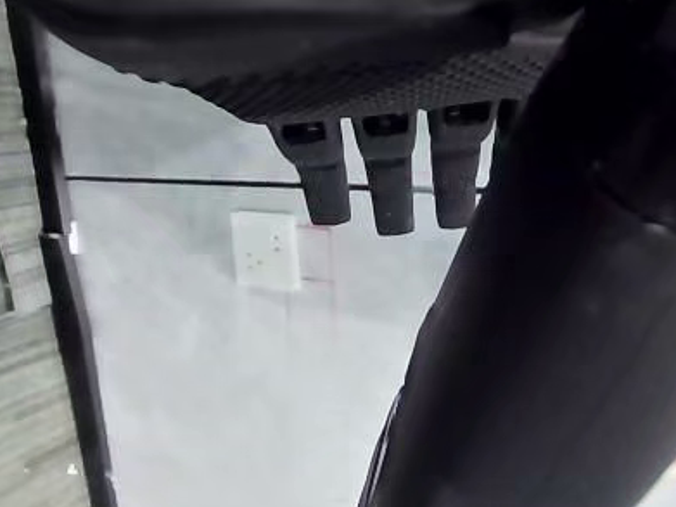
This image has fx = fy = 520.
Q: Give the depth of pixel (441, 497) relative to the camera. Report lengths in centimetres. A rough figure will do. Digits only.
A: 6
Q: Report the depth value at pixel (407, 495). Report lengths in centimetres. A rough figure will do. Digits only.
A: 7
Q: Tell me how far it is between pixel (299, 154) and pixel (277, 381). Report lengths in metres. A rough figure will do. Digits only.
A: 0.57
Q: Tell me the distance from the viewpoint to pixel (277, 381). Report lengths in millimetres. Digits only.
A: 691
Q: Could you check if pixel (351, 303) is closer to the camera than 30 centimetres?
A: no
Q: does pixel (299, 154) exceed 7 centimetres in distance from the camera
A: yes
